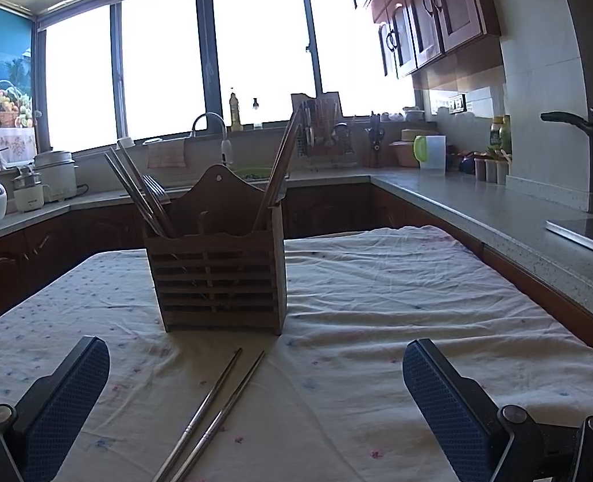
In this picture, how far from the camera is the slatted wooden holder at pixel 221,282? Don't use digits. Thirty-seven centimetres.
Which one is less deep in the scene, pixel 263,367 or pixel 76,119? Pixel 263,367.
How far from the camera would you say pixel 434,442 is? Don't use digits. Twenty-one centimetres.
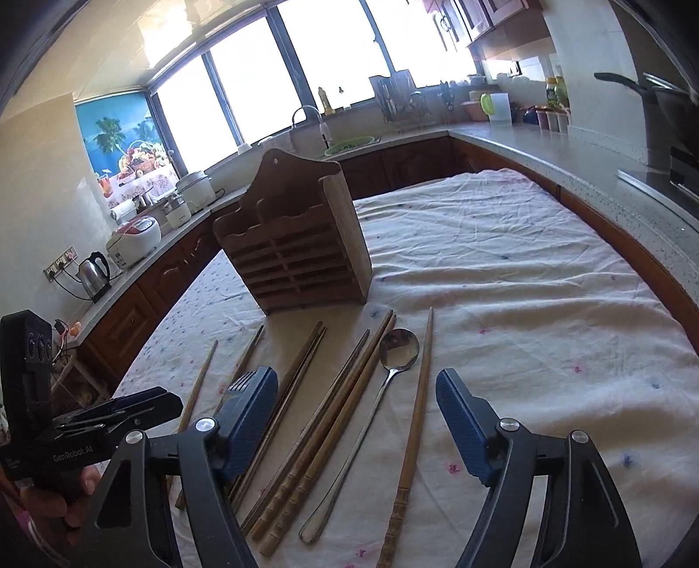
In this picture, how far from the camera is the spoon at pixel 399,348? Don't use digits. Twenty-one centimetres.
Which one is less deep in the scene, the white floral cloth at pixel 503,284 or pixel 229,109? The white floral cloth at pixel 503,284.
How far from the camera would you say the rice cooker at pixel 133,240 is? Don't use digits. Ninety-six centimetres.
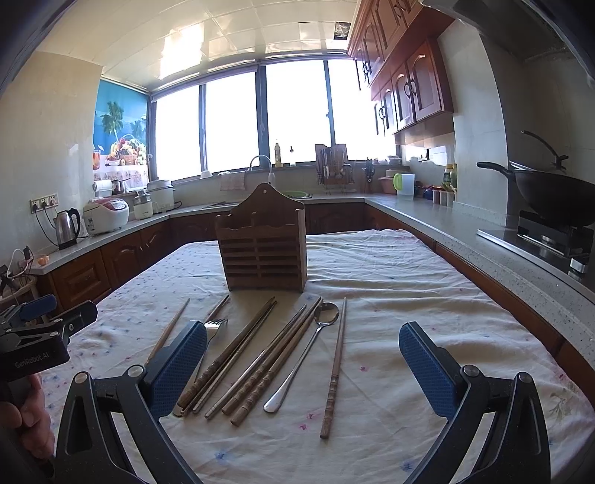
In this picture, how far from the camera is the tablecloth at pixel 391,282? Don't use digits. Thirty-eight centimetres.
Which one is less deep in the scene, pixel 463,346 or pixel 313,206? Pixel 463,346.
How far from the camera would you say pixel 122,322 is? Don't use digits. Twenty-nine centimetres.
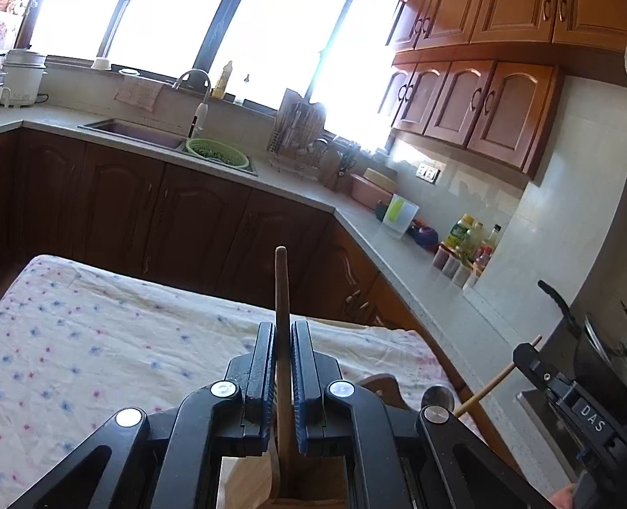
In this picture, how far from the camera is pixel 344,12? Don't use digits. One hundred fifty centimetres.
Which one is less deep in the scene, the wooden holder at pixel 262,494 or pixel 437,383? The wooden holder at pixel 262,494.
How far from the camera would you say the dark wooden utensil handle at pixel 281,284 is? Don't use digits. Fourteen centimetres.
